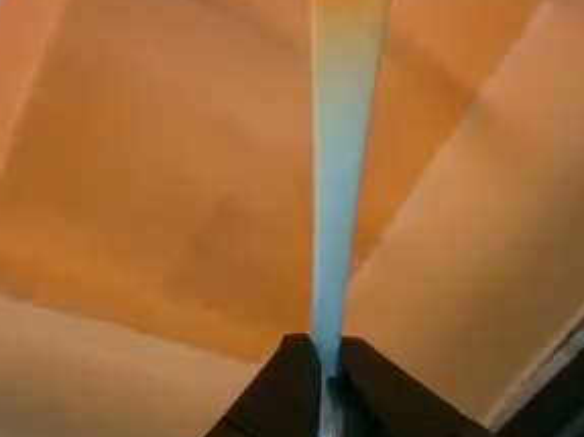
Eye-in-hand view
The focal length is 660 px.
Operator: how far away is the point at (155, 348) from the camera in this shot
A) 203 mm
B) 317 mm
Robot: A
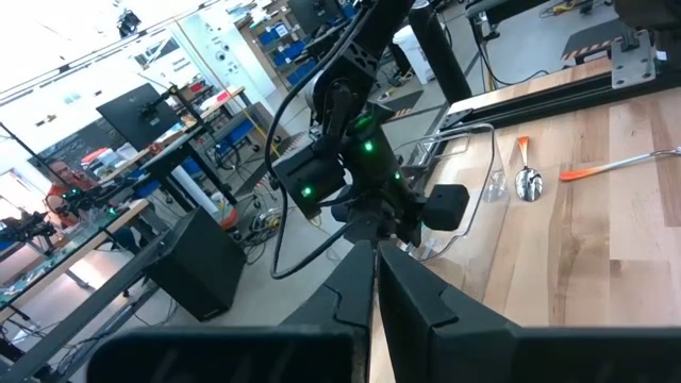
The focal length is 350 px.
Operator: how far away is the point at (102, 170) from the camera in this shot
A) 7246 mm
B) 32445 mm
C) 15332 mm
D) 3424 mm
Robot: D
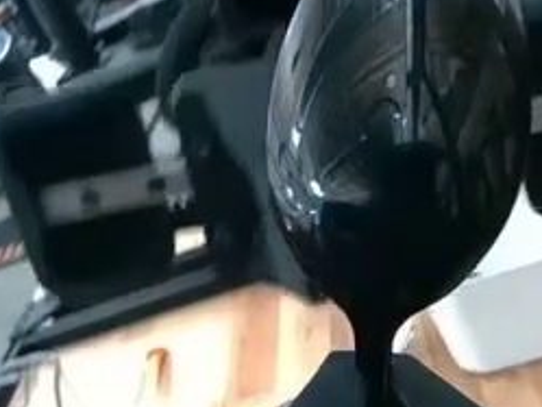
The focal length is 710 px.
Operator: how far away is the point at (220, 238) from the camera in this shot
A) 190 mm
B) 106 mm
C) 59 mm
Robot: A
